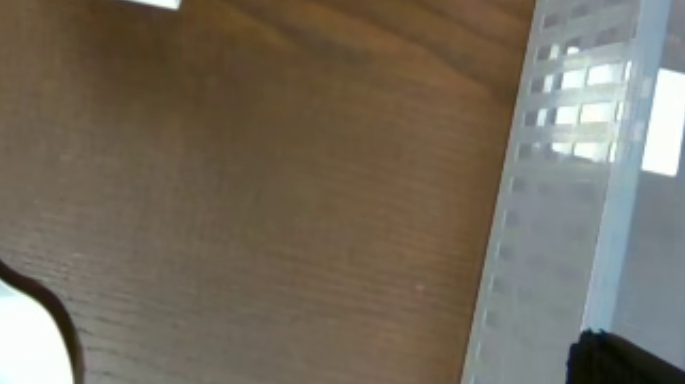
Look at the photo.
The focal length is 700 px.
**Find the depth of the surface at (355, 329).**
0.293 meters

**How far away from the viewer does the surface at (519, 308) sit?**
0.271 meters

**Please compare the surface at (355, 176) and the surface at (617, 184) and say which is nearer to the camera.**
the surface at (617, 184)

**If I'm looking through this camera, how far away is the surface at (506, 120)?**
0.308 meters

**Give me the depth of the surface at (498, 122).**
0.307 meters

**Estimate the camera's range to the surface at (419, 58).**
0.294 meters

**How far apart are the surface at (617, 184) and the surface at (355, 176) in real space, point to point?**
0.101 meters

